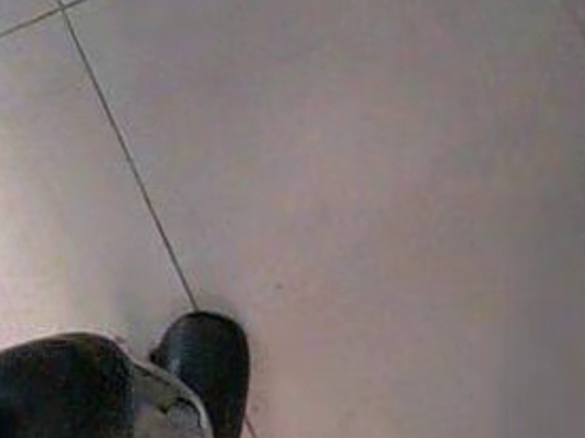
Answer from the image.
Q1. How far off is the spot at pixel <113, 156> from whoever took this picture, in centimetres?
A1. 63.8 centimetres

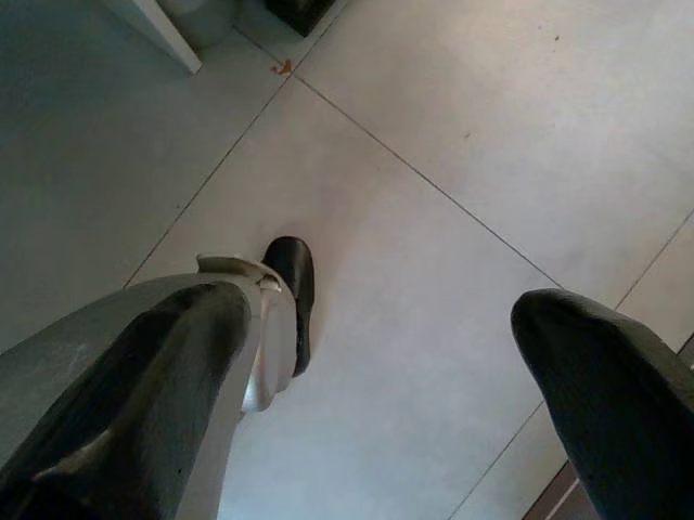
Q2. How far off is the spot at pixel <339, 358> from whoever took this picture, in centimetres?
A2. 62.6 centimetres

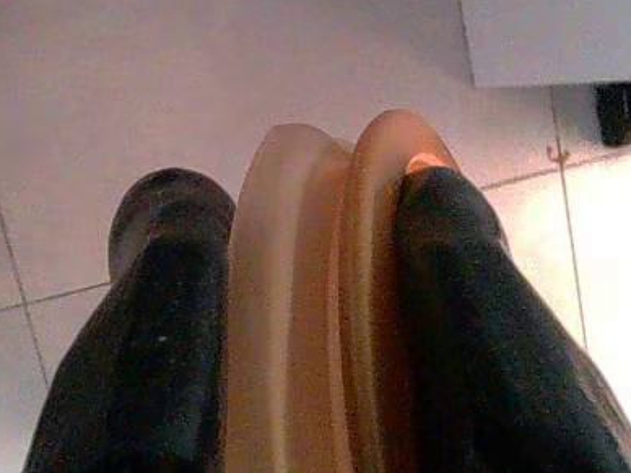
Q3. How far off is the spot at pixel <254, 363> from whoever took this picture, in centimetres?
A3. 7.3 centimetres

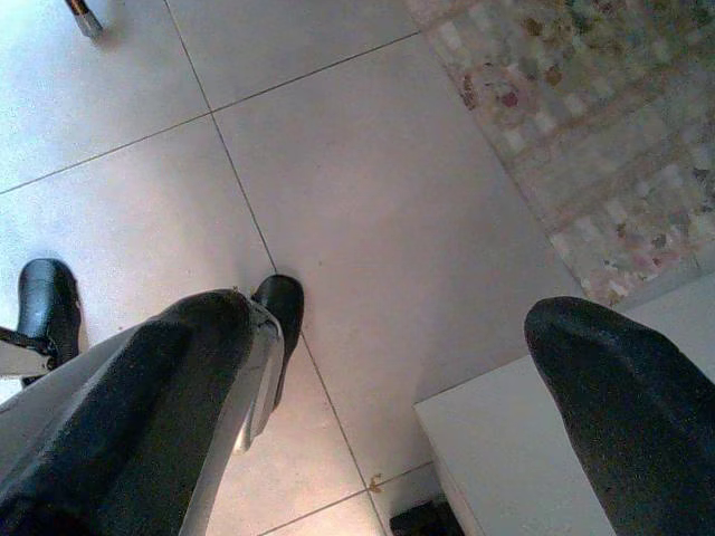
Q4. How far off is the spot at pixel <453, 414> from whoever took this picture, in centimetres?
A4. 56.5 centimetres

